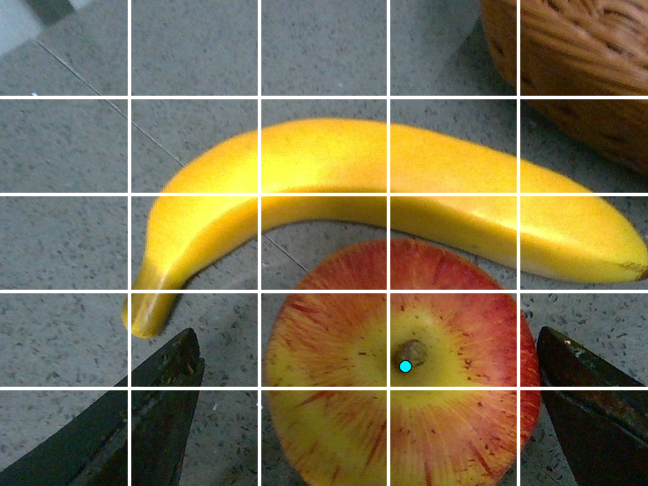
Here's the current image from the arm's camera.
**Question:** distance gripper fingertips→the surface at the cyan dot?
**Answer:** 1.6 cm.

